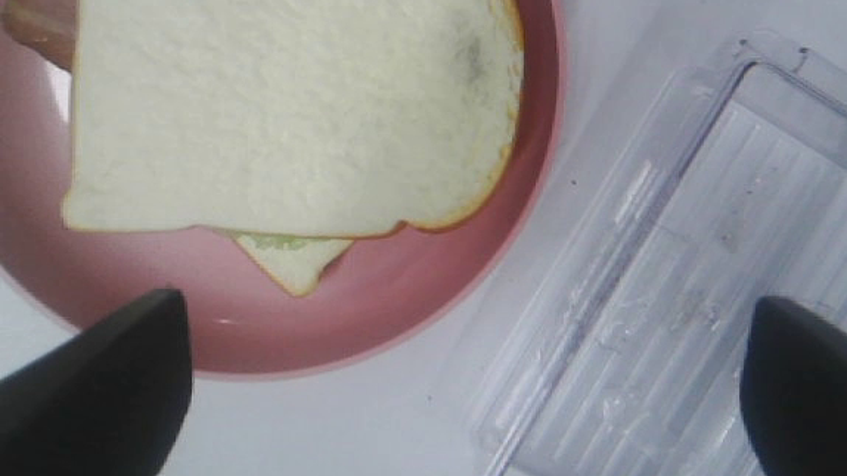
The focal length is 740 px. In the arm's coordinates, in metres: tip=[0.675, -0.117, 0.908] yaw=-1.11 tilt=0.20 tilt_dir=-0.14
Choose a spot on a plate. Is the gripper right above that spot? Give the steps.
Plate: at (391, 285)
Going straight down, the gripper lands at: (423, 186)
Offset right in the picture ≈ -0.008 m
Offset up in the picture ≈ -0.047 m
Picture right, in the arm's axes = (cos(yaw), sin(yaw)) = (cos(-1.11), sin(-1.11)) = (0.445, -0.896)
Picture up, in the arm's axes = (-sin(yaw), cos(yaw)) = (0.896, 0.445)
Move = offset right · picture right + offset up · picture up = -0.008 · (0.445, -0.896) + (-0.047) · (0.896, 0.445) = (-0.046, -0.014) m
New position = tip + move = (0.675, -0.117) + (-0.046, -0.014) = (0.629, -0.131) m
Distance to move = √((-0.046)² + (-0.014)²) = 0.048 m
Lined up (within 0.02 m)? 0.048 ≥ 0.02, so no
